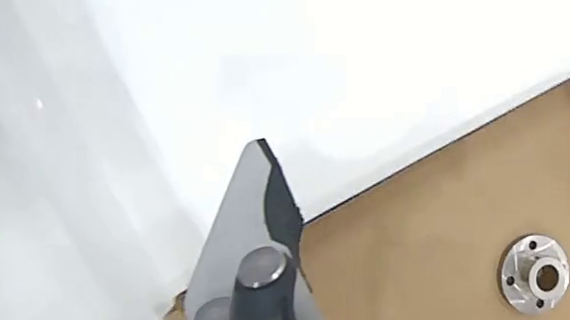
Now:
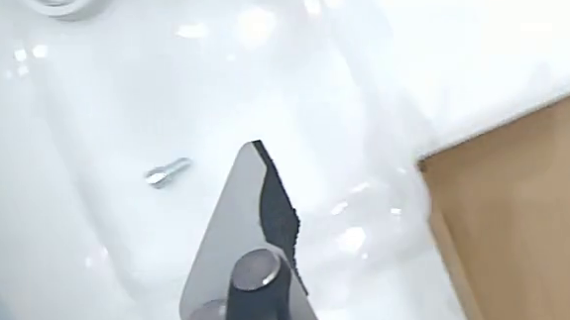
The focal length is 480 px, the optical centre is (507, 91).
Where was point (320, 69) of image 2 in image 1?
[61, 202]
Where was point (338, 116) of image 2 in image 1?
[86, 254]
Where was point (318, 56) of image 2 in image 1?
[58, 188]
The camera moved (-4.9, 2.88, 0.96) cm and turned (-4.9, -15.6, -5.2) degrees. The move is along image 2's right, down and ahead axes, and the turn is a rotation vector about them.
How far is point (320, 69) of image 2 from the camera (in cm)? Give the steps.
Match in image 1: (61, 202)
Lens distortion: too large to triangulate
Estimated depth ≈ 28.1 cm
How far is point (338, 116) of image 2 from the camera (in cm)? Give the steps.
Match in image 1: (86, 254)
Lens distortion: too large to triangulate
Estimated depth ≈ 28.1 cm
